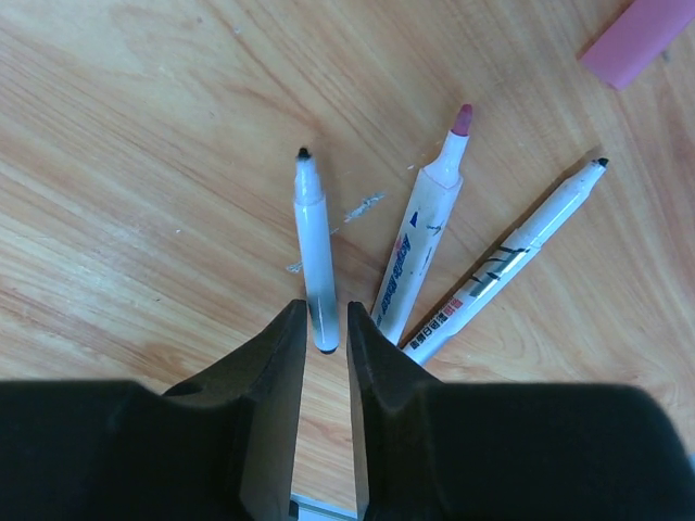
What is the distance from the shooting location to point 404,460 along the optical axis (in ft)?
0.156

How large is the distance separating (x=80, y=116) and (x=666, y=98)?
152 mm

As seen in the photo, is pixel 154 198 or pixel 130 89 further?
pixel 154 198

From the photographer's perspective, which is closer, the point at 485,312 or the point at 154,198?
the point at 154,198

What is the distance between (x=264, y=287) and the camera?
5.86 inches

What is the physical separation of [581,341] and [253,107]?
16.3cm

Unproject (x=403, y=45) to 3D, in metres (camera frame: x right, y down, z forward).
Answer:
(0.014, -0.050, 0.099)

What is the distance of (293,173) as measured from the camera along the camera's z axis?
4.72 inches

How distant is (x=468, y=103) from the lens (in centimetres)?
10.9

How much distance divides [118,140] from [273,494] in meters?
0.096

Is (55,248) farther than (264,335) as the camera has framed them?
Yes

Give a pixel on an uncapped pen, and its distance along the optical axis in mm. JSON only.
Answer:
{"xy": [312, 233], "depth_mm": 123}

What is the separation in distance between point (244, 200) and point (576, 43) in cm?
9.5

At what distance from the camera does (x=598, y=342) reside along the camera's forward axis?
181 millimetres

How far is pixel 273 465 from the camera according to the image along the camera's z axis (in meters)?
0.091

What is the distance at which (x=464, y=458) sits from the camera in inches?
1.20

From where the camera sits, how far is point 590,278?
0.508ft

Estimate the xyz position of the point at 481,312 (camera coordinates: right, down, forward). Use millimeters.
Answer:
(53, 21, 164)
